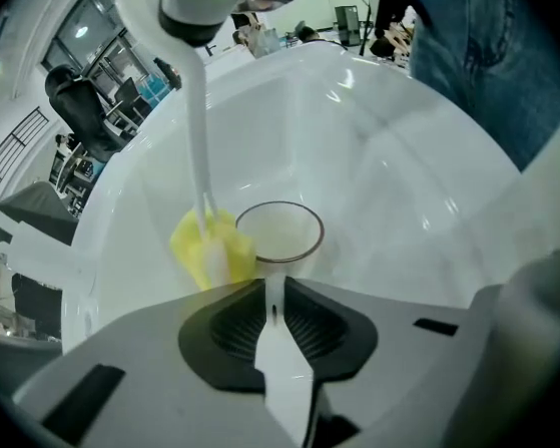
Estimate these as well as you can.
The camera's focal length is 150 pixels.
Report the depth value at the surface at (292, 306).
10.2 cm
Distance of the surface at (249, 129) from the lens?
19.2 cm
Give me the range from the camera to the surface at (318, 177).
21.2 cm
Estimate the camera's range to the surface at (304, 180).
23.7 cm
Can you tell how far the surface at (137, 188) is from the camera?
18.2 cm
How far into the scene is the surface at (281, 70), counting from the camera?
13.7 cm
